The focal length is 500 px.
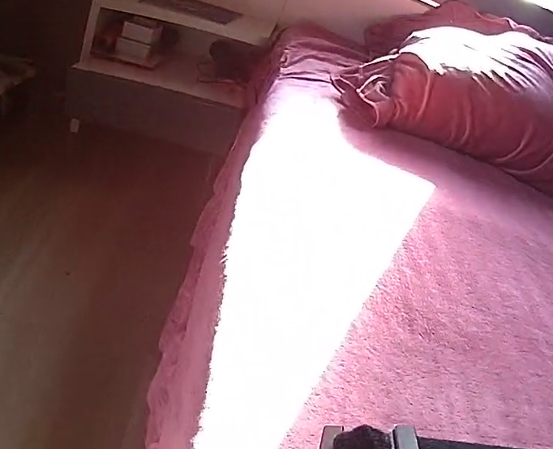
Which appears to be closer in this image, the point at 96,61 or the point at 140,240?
the point at 140,240

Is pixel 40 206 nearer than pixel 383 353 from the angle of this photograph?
No

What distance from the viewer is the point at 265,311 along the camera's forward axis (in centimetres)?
43.0

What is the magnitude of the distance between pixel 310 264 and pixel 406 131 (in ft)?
1.70

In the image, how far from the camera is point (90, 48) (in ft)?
4.56

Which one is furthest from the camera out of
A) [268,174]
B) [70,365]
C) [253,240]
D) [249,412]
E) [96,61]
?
[96,61]

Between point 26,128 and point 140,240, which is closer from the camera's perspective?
point 140,240

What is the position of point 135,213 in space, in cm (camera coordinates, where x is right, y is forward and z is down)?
(-36.7, 125.5, -3.6)

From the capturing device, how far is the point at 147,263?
1.12m

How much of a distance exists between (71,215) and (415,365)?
1011 millimetres

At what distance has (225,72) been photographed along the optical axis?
147.6cm

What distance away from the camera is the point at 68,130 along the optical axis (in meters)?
1.52

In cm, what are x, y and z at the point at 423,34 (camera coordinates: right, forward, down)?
(32.0, 106.5, -45.2)

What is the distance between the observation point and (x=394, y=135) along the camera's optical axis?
0.91 meters

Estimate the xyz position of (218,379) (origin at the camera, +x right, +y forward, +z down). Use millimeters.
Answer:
(-46, 359, 114)

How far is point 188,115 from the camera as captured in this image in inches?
53.91

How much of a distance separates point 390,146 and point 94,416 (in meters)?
0.69

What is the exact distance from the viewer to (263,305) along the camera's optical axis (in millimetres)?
436

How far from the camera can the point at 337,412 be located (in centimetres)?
35.4

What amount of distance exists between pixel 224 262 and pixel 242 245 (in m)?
0.03

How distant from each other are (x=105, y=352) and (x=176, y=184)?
2.112 ft

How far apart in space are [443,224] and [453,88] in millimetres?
363

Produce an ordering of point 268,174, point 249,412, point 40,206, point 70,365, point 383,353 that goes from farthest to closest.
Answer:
point 40,206, point 70,365, point 268,174, point 383,353, point 249,412
